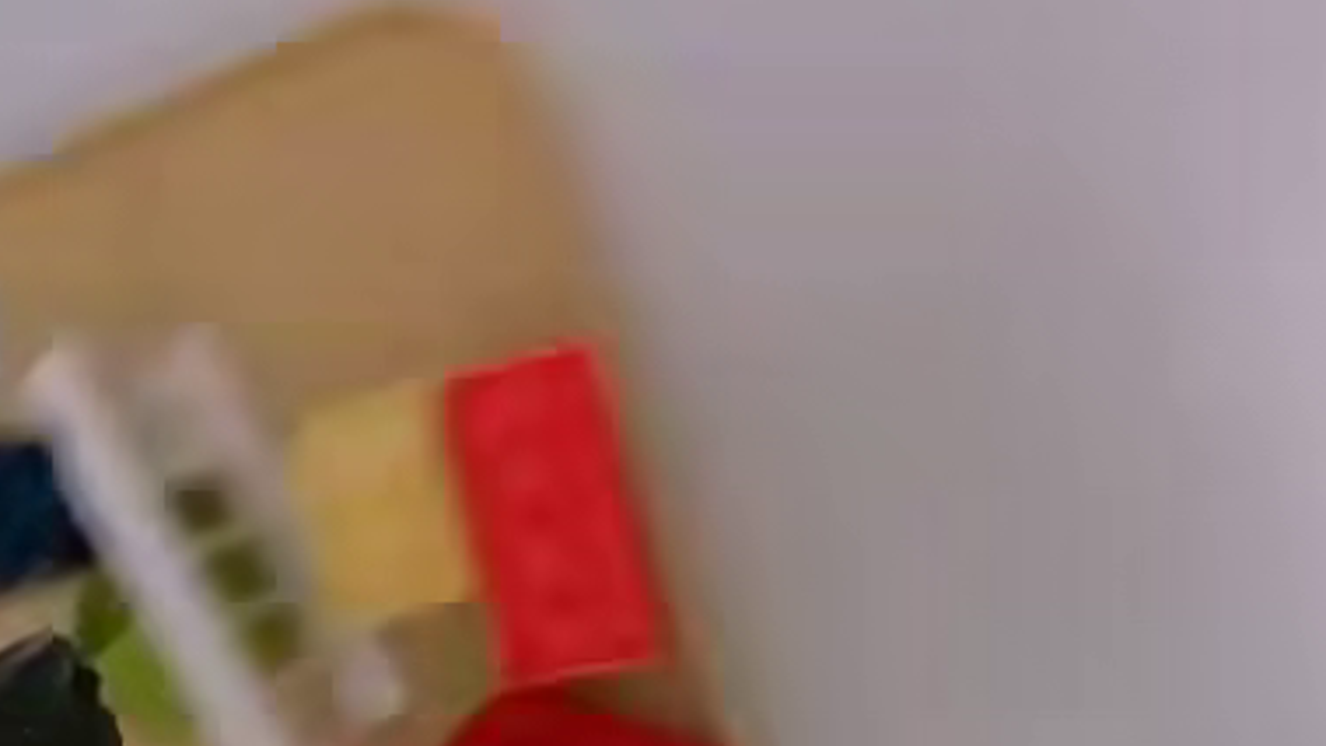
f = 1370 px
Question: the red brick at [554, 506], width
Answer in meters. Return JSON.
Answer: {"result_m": 0.035}

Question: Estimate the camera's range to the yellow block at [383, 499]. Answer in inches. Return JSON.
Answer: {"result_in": 10.8}

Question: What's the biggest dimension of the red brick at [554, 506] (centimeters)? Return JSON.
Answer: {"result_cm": 6.4}

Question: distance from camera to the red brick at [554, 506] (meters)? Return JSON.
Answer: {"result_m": 0.272}

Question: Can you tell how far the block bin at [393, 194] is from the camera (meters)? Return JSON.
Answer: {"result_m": 0.301}

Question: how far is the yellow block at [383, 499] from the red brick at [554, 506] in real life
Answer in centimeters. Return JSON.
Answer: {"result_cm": 3.5}

